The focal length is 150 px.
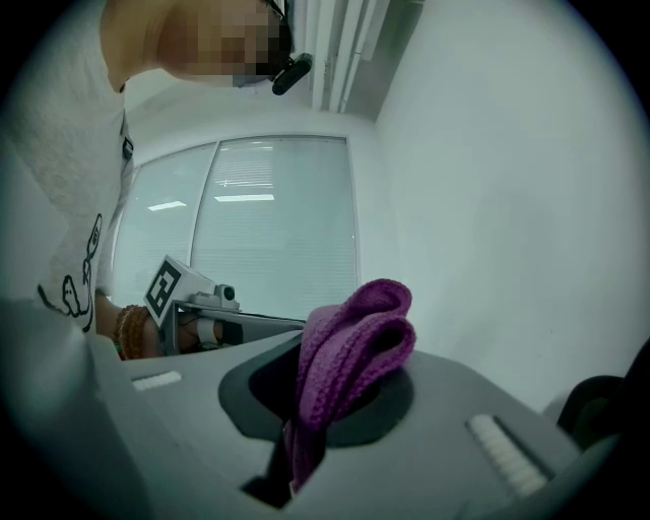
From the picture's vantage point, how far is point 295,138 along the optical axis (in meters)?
1.10

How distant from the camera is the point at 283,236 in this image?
0.95 meters

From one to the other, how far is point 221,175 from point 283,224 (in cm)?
70.4

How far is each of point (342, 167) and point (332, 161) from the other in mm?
90

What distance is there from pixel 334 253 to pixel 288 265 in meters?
0.29

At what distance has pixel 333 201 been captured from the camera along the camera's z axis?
1.02 m

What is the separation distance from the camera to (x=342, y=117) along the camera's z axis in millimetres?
1176

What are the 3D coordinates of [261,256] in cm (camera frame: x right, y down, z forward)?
(-39.4, -0.3, 92.2)

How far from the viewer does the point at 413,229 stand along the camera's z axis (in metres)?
0.83

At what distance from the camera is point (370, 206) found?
3.343 feet

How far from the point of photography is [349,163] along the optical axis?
108.6 centimetres

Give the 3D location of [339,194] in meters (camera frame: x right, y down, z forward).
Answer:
(0.108, -0.441, 1.036)

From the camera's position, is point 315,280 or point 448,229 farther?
point 315,280

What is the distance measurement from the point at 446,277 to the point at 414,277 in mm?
230

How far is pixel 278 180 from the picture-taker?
102.1 cm

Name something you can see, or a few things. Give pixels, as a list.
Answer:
- chair (602, 398)
- cloth (352, 350)

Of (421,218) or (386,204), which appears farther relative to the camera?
(386,204)

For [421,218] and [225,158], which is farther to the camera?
[225,158]
